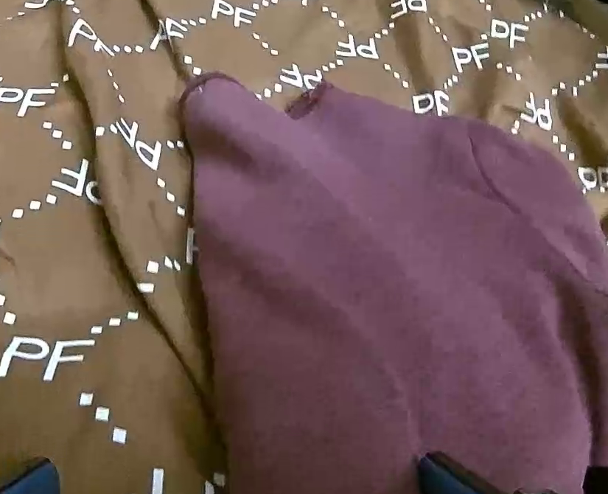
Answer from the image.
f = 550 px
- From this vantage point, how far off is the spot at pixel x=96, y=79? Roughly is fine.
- 268 mm
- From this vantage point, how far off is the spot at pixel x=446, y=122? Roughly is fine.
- 326 mm
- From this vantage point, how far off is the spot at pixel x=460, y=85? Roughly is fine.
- 395 mm
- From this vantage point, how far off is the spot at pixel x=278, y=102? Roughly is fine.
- 332 mm
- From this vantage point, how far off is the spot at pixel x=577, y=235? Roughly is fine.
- 258 mm
